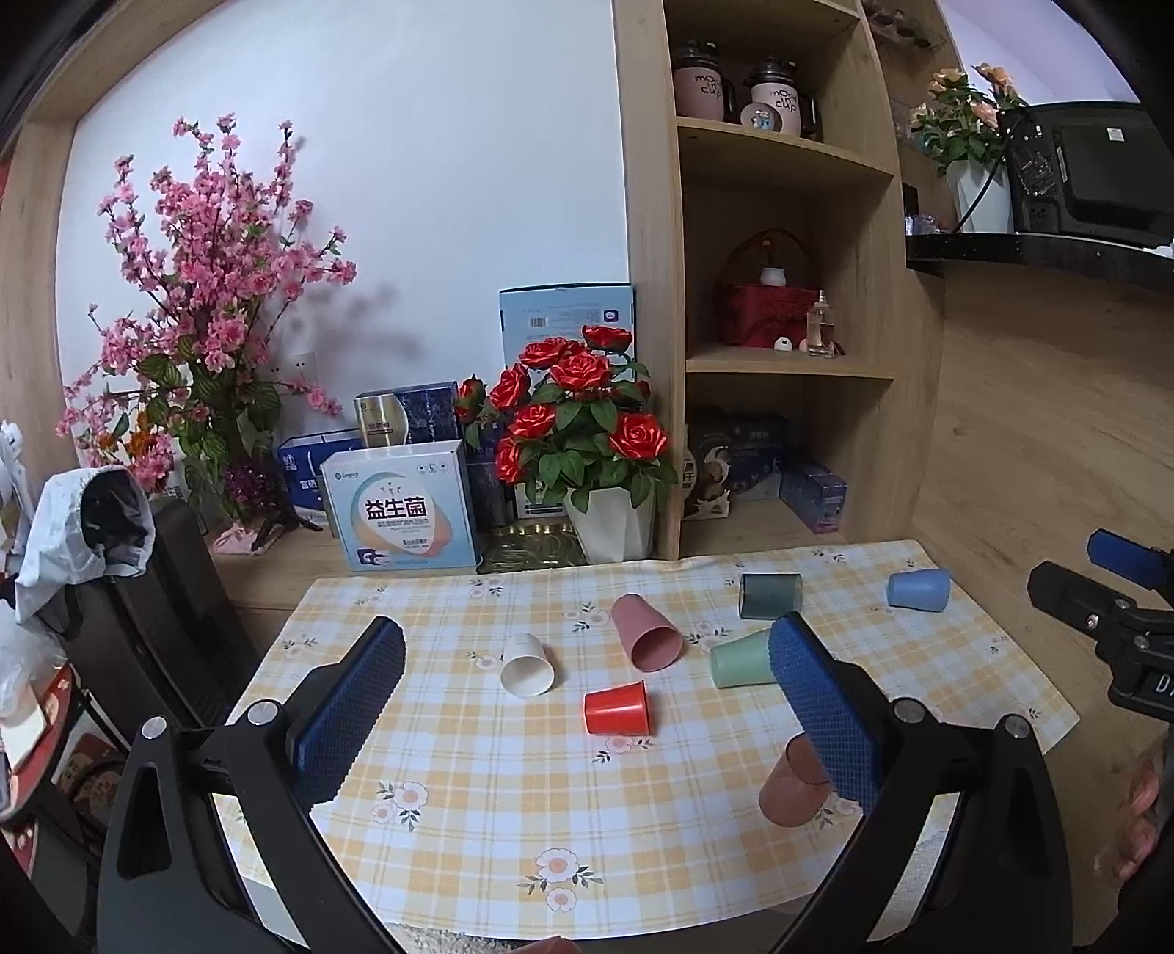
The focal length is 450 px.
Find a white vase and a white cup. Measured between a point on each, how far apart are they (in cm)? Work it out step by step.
White vase: pixel (613, 531), depth ≈ 75.0 cm
White cup: pixel (527, 674), depth ≈ 52.4 cm
Gap across the image ≈ 19.7 cm
Depth gap = 75.0 - 52.4 = 22.6 cm
Straight-line distance = √(gap across the image² + depth gap²) = √(19.7² + 22.6²) = 30.0 cm
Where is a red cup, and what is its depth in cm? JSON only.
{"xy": [617, 710], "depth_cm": 44.0}
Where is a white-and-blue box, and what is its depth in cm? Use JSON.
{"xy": [401, 501], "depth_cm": 78.6}
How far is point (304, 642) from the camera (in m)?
0.594
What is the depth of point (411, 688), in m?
0.529
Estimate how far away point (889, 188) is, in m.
0.530
